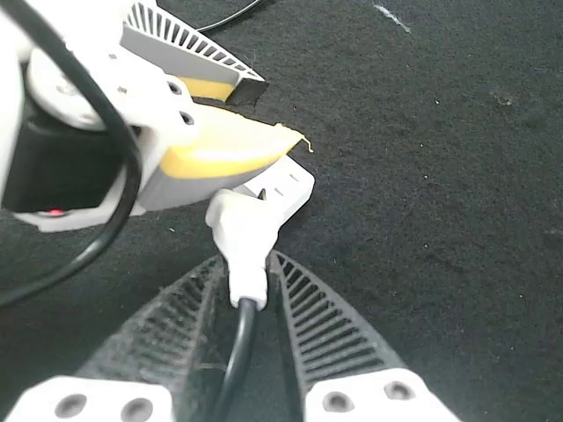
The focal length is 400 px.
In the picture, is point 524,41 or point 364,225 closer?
point 364,225

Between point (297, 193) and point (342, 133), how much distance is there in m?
0.068

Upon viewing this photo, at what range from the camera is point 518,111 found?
27.7cm

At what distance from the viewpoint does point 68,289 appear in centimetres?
19.1

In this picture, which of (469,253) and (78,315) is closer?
(78,315)

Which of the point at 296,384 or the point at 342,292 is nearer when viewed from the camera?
the point at 296,384

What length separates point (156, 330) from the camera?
0.281 feet

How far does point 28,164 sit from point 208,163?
0.137ft

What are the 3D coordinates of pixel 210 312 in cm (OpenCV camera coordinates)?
(-1.6, 2.6, 9.6)

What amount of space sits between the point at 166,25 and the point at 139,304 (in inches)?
4.97

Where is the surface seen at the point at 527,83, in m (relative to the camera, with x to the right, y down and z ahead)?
(0.182, -0.089, 0.291)

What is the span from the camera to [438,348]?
0.201 meters

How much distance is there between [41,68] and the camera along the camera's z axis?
0.261 ft

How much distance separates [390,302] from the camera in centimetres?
20.8

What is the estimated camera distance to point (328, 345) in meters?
0.088

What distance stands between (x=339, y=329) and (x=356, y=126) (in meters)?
0.183

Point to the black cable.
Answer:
(239, 353)

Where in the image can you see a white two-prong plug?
[239,232]

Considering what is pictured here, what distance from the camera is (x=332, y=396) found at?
0.073 metres
